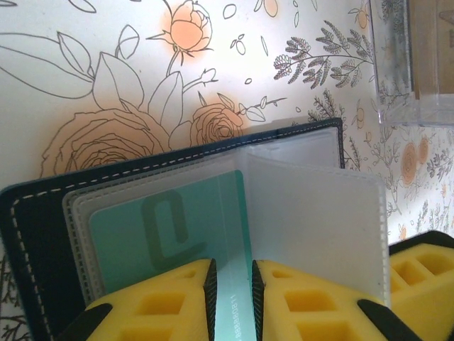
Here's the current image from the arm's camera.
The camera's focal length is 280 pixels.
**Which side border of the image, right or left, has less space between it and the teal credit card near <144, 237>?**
left

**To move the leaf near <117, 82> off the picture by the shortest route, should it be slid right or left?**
left

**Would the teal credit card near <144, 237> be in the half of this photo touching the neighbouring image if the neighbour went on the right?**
no

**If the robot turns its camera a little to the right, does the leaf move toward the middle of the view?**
no

